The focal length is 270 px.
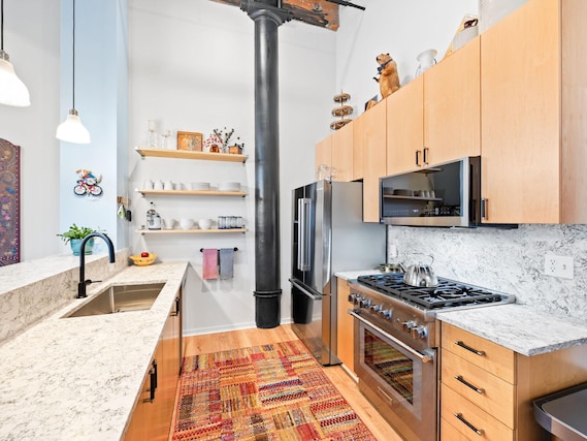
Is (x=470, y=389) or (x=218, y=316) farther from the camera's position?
(x=218, y=316)

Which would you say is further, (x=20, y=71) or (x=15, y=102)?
(x=20, y=71)

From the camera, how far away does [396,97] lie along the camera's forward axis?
219 centimetres

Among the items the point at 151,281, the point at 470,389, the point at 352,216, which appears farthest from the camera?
the point at 352,216

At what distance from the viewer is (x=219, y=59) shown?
335 centimetres

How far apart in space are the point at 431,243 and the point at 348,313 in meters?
0.91

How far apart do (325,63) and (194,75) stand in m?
1.80

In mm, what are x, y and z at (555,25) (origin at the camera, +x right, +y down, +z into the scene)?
(1116, -833, 1224)

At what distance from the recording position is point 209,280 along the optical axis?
3.31 m

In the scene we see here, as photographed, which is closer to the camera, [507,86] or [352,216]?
[507,86]

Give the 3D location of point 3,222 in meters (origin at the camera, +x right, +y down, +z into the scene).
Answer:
(-3.01, 0.02, 2.71)

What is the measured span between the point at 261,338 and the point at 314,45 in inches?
152

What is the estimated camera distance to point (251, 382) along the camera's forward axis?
230cm

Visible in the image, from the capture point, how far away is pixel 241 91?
344 centimetres

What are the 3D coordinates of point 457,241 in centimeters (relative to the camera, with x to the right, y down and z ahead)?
(122, 15, 210)

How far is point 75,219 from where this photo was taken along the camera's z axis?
2.47m

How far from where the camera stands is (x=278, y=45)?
11.2ft

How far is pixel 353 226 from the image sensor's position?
103 inches

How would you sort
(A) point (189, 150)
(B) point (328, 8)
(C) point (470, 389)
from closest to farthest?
(C) point (470, 389), (A) point (189, 150), (B) point (328, 8)

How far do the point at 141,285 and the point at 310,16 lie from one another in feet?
12.8

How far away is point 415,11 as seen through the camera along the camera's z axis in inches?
102

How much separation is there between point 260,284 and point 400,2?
3.31 metres

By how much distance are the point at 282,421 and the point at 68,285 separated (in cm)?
165
